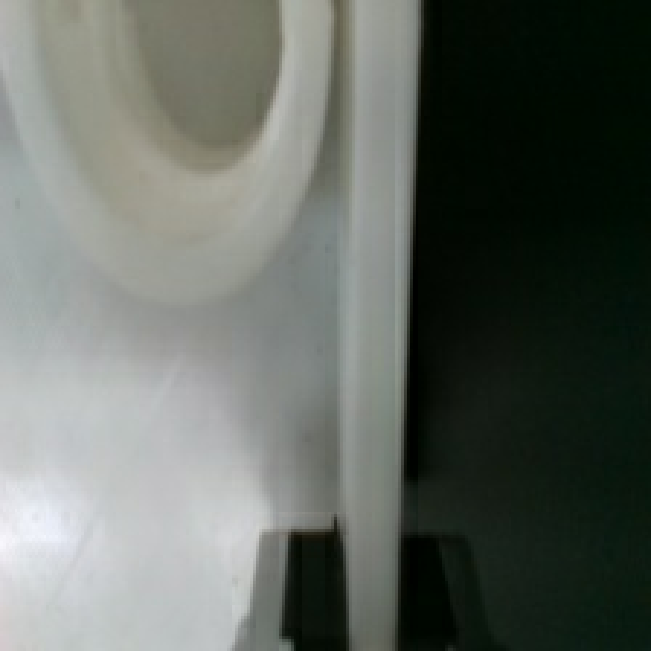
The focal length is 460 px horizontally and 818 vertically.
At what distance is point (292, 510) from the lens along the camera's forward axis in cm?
7.5

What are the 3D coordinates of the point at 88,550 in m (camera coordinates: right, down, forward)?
(-0.039, 0.021, 0.075)

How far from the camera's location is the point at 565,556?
0.266 feet

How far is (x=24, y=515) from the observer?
0.086 m

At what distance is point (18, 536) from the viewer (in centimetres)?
8.8

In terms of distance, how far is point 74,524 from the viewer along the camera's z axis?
7.5cm

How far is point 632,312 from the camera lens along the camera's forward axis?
8.6 cm

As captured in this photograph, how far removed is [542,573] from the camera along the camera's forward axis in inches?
3.21

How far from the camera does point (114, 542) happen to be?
0.075m

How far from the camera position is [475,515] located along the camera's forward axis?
78 millimetres
